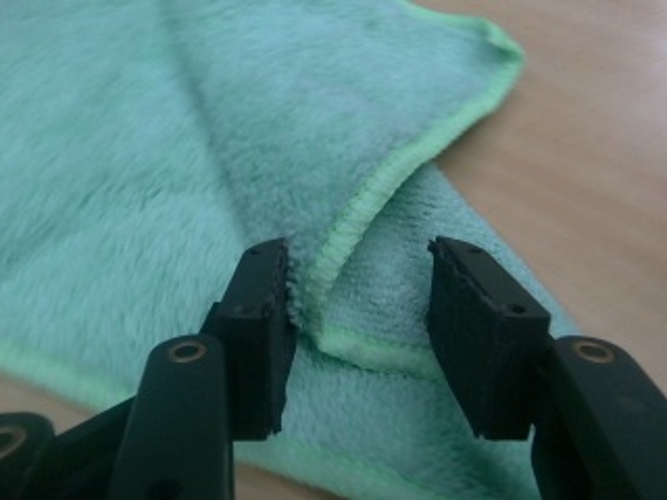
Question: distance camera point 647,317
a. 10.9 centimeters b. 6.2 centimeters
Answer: a. 10.9 centimeters

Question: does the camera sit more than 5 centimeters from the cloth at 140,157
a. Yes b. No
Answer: a. Yes

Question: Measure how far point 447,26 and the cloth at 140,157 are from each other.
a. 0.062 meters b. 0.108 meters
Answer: b. 0.108 meters

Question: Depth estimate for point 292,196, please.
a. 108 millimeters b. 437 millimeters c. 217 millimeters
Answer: a. 108 millimeters

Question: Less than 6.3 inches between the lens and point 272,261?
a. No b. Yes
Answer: b. Yes

